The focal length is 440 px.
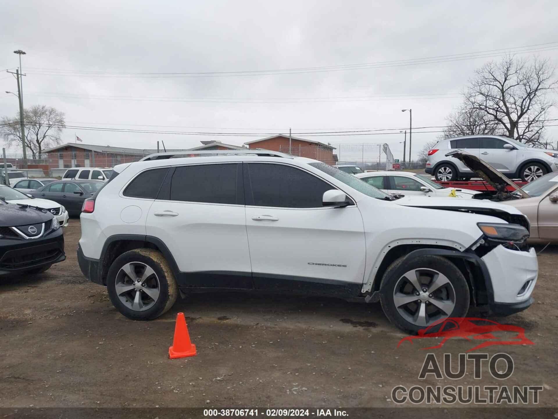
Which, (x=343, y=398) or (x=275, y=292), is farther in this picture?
(x=275, y=292)

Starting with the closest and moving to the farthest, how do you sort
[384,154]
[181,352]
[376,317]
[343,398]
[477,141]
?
[343,398] < [181,352] < [376,317] < [477,141] < [384,154]

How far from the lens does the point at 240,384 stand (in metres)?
3.51

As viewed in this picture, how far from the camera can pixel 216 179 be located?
4922 millimetres

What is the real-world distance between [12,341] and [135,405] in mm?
2125

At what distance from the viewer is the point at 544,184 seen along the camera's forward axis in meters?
8.62

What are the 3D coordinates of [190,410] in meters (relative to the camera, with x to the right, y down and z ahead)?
(-0.63, 1.43, 3.14)

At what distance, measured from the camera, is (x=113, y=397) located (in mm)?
3361

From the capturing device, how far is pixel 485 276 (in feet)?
13.6

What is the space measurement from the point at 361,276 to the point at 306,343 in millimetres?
851

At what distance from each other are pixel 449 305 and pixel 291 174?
2.04 metres

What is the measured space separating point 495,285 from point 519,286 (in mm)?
233

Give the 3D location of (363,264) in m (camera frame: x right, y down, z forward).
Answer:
(0.84, 0.55, 4.36)

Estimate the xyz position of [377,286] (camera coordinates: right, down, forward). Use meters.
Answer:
(0.99, 0.78, 4.45)

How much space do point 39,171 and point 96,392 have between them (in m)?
35.7

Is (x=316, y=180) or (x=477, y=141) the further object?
(x=477, y=141)

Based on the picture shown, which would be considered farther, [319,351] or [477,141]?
[477,141]

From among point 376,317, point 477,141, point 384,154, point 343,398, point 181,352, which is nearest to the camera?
point 343,398

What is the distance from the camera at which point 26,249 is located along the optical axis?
253 inches

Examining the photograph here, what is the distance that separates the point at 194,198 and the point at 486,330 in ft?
11.0

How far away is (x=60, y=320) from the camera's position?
203 inches

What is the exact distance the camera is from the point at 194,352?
161 inches

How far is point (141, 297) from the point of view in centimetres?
496
